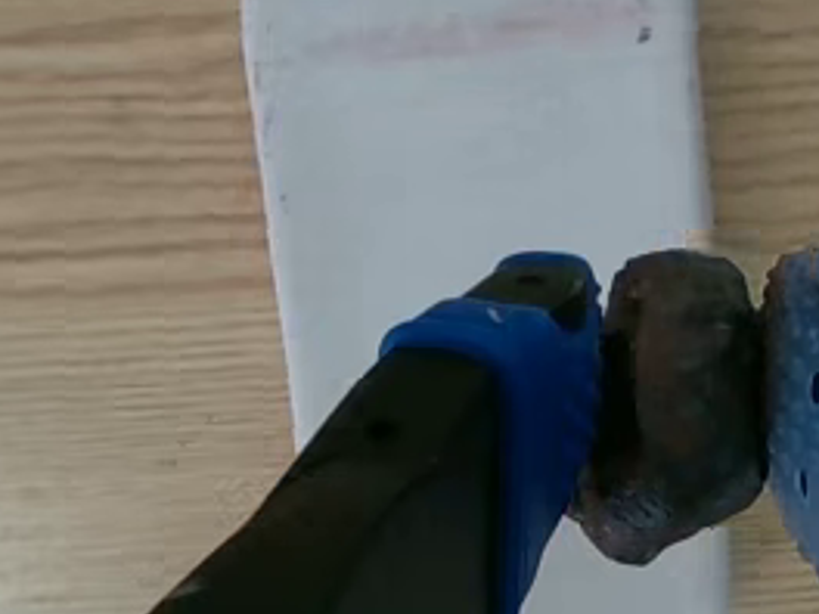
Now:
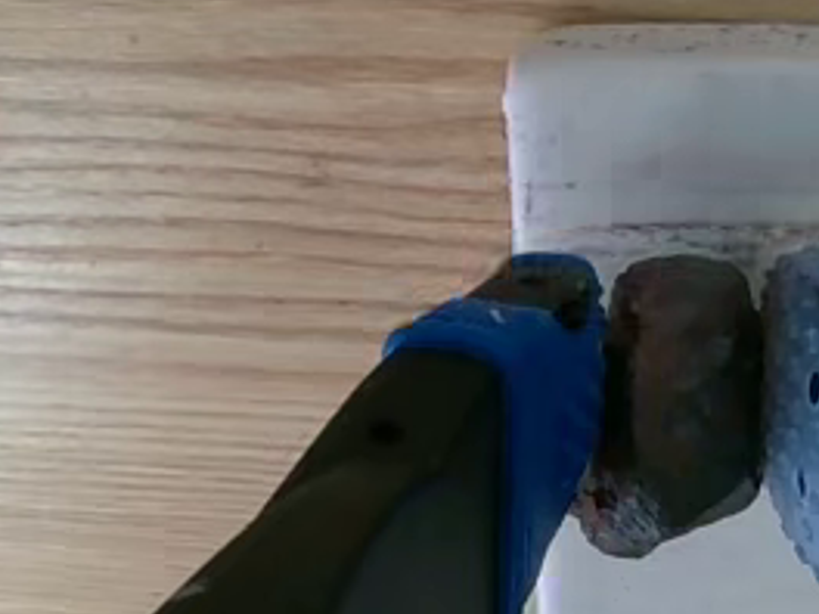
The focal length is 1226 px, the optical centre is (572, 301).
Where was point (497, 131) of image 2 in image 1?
[244, 60]
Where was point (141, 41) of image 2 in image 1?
out of view
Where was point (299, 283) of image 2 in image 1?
[105, 209]
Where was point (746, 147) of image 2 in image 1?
[405, 26]
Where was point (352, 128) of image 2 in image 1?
[142, 75]
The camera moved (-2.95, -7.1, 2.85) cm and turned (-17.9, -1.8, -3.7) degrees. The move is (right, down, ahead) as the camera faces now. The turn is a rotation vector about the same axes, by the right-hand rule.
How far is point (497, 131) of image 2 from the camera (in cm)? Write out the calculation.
Match in image 1: (244, 60)
Lens distortion: small
Corrected for the turn = (244, 60) rotated by (17.9, 1.8, 3.7) degrees = (279, -398)
Shift in y = -398 - 131 = -529 px
Pixels from centre = -398 - 301 = -699 px
Depth = (focal length * move down - pixels from centre * move ahead) / shift = (1226 * (-7.1) - (-699) * 2.85) / (-529) = (-8704.6 - (-1992.15)) / (-529) = -6712.45 / (-529) = 12.7 cm
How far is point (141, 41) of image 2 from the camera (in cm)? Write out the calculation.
Match in image 1: out of view, so can't triangulate
Depth ≈ 12.8 cm
